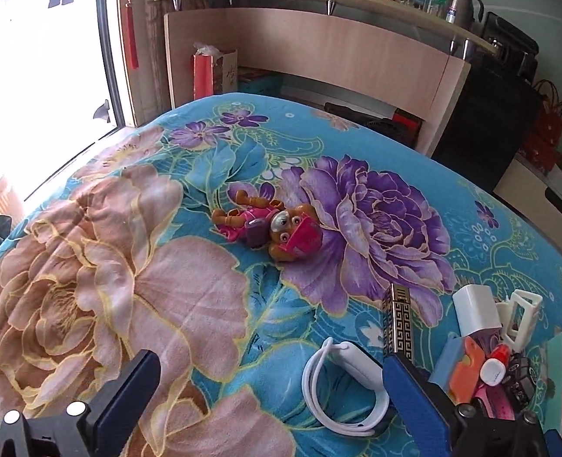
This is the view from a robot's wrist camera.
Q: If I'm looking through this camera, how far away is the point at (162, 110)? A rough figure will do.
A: The depth at the point at (162, 110) is 131 cm.
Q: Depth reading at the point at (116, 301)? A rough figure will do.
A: Relative to the camera, the point at (116, 301) sits at a depth of 16 cm.
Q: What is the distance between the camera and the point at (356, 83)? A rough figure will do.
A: Along the camera's viewing axis, the point at (356, 83) is 122 cm out.
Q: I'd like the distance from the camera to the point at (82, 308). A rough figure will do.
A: From where the picture was taken, the point at (82, 308) is about 15 cm away.
